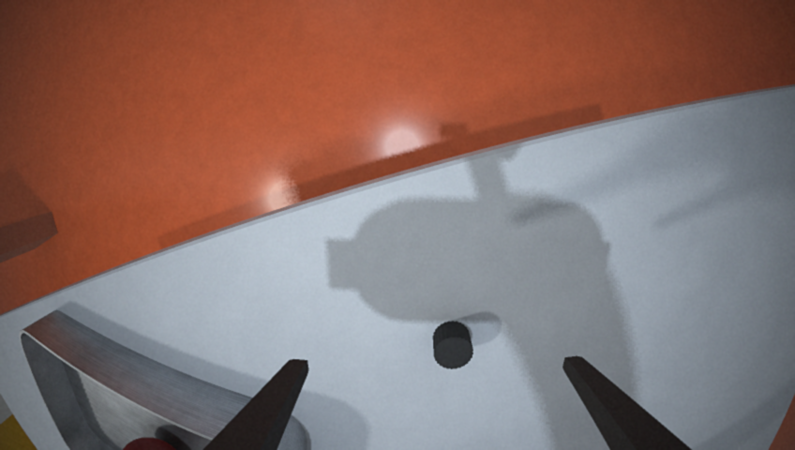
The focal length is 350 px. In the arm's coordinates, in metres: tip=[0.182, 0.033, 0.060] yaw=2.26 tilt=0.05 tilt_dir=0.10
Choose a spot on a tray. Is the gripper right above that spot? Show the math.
Tray: at (133, 381)
Going straight down, the gripper lands at: (432, 276)
Offset right in the image: about -0.200 m
Offset up in the image: about -0.080 m
Image right, in the arm's axes = (cos(yaw), sin(yaw)) = (cos(2.26), sin(2.26)) = (-0.636, 0.772)
Image up, in the arm's axes = (-sin(yaw), cos(yaw)) = (-0.772, -0.636)
Move = offset right * image right + offset up * image up = -0.200 * (-0.636, 0.772) + (-0.080) * (-0.772, -0.636) = (0.189, -0.104) m
New position = tip + move = (0.182, 0.033) + (0.189, -0.104) = (0.371, -0.071) m
Distance to move = sqrt(0.189^2 + (-0.104)^2) = 0.216 m
Lined up (within 0.02 m)? 0.216 >= 0.02, so no
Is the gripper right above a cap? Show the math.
Cap: at (452, 345)
Going straight down, the gripper lands at: (432, 276)
Offset right in the image: about 0.011 m
Offset up in the image: about -0.031 m
Image right, in the arm's axes = (cos(yaw), sin(yaw)) = (cos(2.26), sin(2.26)) = (-0.636, 0.772)
Image up, in the arm's axes = (-sin(yaw), cos(yaw)) = (-0.772, -0.636)
Move = offset right * image right + offset up * image up = 0.011 * (-0.636, 0.772) + (-0.031) * (-0.772, -0.636) = (0.017, 0.028) m
New position = tip + move = (0.182, 0.033) + (0.017, 0.028) = (0.199, 0.061) m
Distance to move = sqrt(0.017^2 + 0.028^2) = 0.033 m
Lined up (within 0.02 m)? 0.033 >= 0.02, so no
